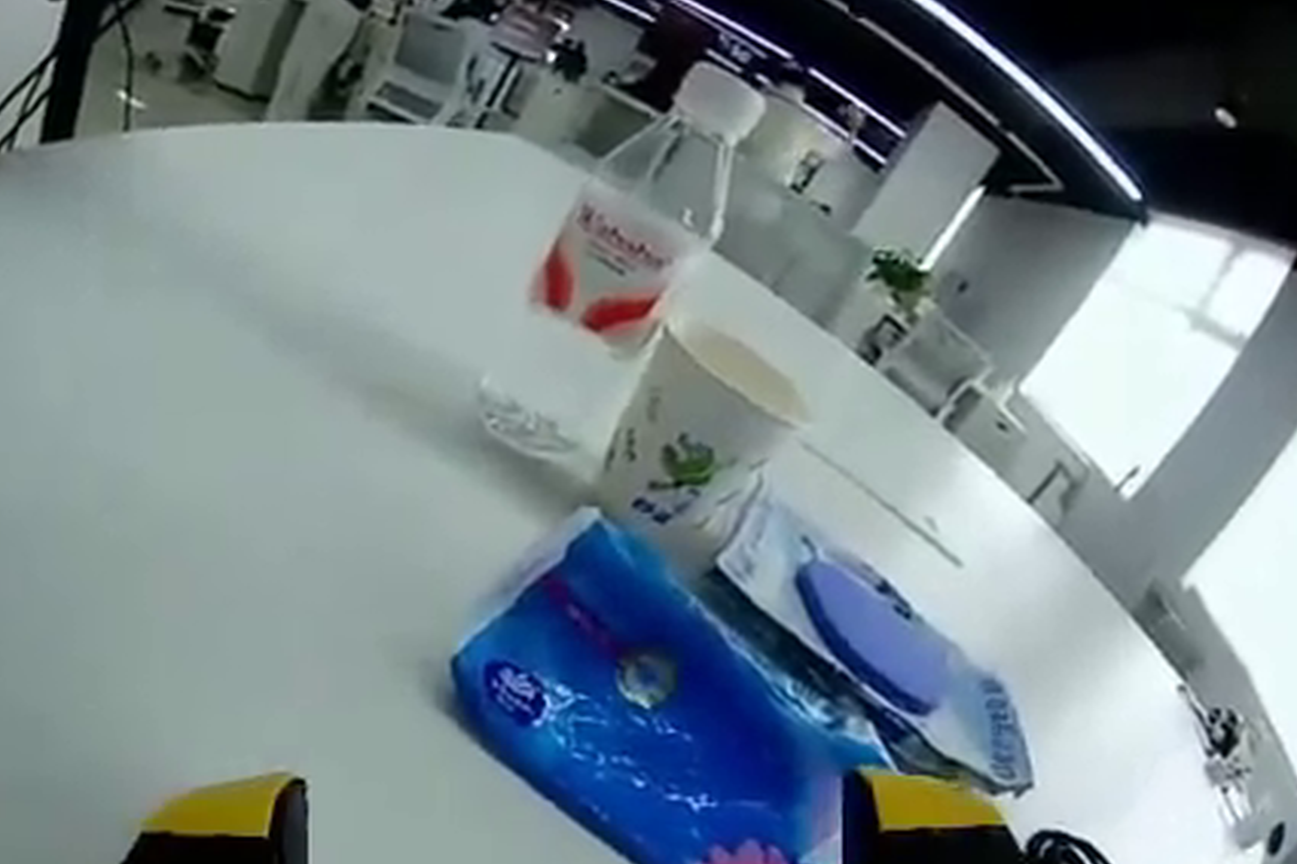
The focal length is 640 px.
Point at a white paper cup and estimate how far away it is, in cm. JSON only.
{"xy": [715, 413], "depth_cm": 22.9}
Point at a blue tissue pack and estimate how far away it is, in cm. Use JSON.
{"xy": [599, 682], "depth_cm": 18.6}
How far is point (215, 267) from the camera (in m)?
0.27
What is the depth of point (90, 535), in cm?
14.2
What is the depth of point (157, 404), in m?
0.19
